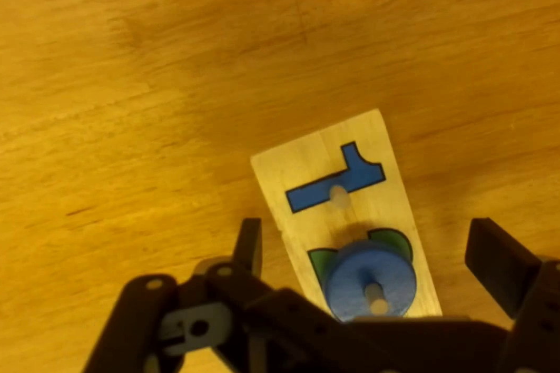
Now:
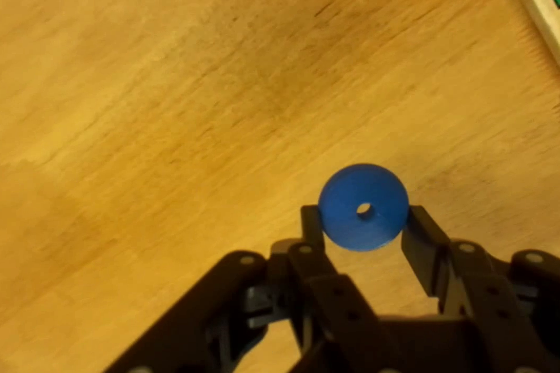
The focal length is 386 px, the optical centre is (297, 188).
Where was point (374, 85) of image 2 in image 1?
hidden
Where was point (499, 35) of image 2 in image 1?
hidden
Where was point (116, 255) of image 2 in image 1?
out of view
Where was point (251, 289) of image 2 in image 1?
on the gripper
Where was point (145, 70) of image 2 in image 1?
out of view
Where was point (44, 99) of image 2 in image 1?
out of view
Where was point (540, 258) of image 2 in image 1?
on the gripper
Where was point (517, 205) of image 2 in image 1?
out of view
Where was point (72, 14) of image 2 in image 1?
out of view
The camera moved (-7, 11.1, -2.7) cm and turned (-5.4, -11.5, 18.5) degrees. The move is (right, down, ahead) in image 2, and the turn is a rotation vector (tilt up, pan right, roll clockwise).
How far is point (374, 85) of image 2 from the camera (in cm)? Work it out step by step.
In image 1: hidden, so can't triangulate
Estimated depth ≈ 21.7 cm
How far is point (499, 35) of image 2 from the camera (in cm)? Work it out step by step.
In image 1: hidden, so can't triangulate
Estimated depth ≈ 20.6 cm
